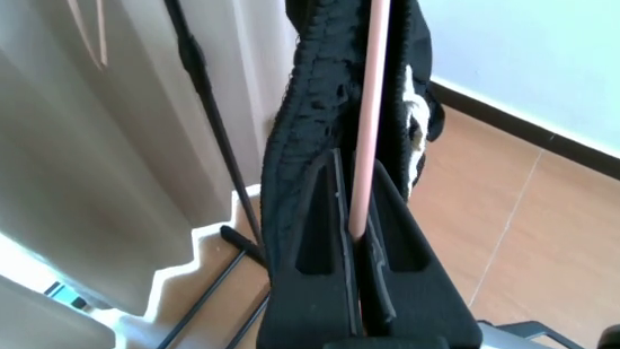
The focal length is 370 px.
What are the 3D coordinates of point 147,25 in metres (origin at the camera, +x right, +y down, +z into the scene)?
(-0.328, -0.300, 0.748)

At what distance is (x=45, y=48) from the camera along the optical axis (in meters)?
0.623

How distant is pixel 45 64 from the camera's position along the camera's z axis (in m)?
0.626

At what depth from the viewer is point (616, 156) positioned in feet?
4.272

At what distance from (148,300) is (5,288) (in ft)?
1.451

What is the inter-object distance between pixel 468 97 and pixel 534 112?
261 millimetres

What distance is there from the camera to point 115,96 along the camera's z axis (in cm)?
77.9

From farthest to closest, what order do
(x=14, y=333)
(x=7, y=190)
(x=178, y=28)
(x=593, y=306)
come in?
(x=593, y=306), (x=14, y=333), (x=7, y=190), (x=178, y=28)

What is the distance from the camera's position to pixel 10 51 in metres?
0.564

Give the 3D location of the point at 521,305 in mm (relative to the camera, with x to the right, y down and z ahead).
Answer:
(656, 406, 1106)

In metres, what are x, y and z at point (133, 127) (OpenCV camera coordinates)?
(-0.404, -0.108, 0.853)

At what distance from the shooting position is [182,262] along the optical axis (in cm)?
119.7

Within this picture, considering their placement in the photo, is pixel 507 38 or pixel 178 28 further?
pixel 507 38

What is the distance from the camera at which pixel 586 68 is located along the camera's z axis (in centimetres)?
118.4

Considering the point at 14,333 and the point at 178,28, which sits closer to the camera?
the point at 178,28

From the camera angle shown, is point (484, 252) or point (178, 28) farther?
point (484, 252)

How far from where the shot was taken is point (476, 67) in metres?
1.440

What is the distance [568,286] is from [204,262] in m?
1.183

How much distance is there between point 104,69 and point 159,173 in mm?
341

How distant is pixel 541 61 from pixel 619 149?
43.1cm

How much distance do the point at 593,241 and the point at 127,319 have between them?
1534mm

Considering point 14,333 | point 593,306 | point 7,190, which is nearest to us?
point 7,190

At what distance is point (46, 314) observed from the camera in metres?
0.848
